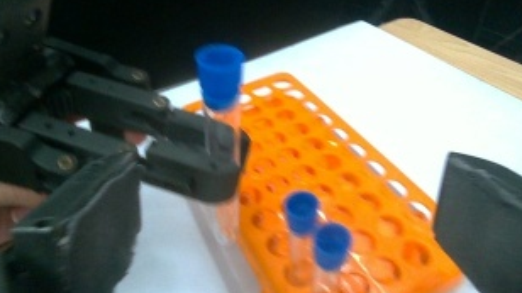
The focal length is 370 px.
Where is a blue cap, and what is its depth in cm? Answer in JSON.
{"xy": [331, 246], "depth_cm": 15.1}
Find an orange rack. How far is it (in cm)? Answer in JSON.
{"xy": [312, 156], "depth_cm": 28.7}
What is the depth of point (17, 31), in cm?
15.6
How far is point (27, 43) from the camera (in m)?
0.17
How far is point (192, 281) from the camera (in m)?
0.27
